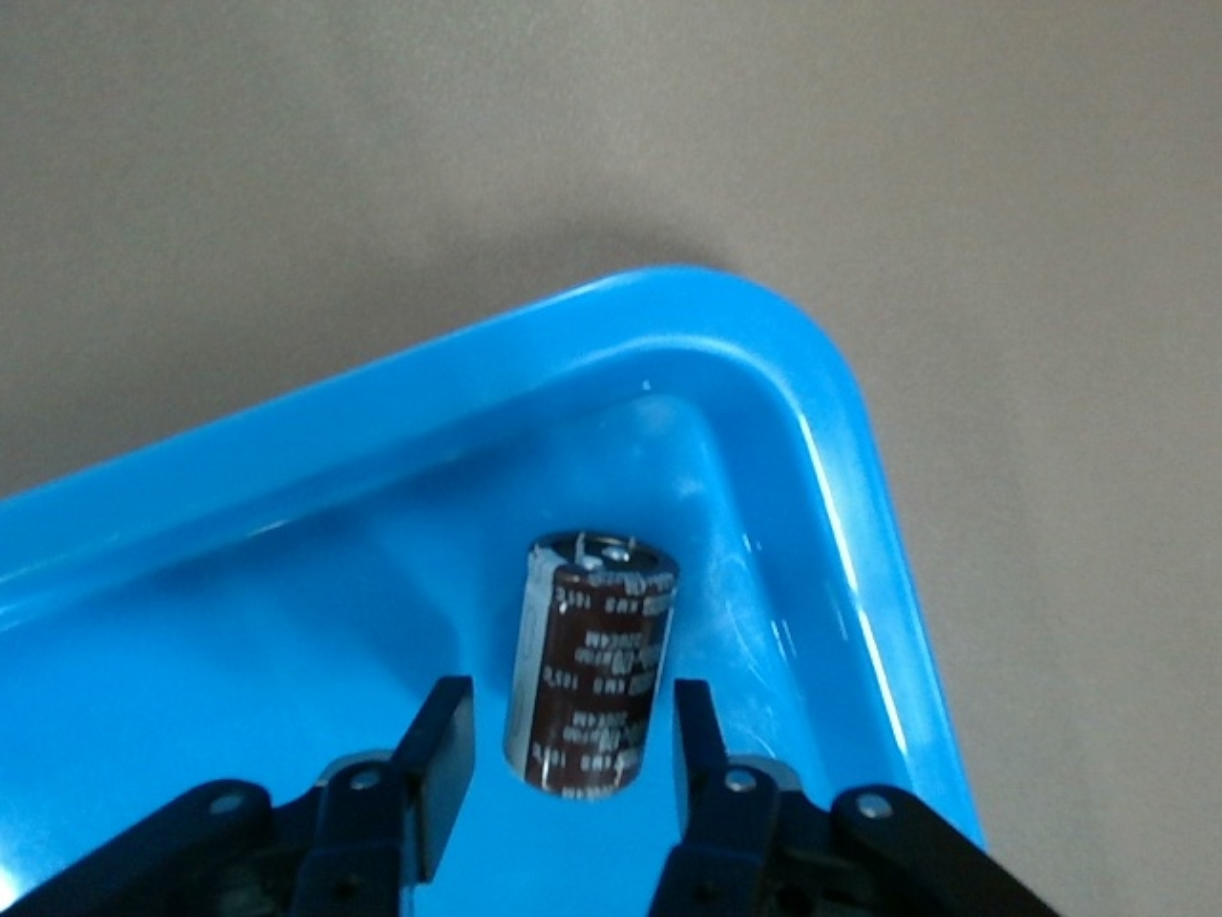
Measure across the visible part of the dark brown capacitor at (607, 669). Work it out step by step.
Actual span ≈ 2.8 cm
Edges: (516, 657), (660, 676)
Apparent span = sqrt((660 - 516)^2 + (676 - 657)^2) = 145 px
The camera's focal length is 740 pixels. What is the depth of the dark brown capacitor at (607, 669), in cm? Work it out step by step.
Distance from the camera = focal length * actual span / apparent span = 740 * 2.8 / 145 = 14.3 cm
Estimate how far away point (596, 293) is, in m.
0.12
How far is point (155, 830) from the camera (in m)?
0.10
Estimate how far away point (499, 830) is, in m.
0.18
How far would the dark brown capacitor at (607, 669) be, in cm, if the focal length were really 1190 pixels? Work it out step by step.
Distance from the camera = focal length * actual span / apparent span = 1190 * 2.8 / 145 = 23.0 cm
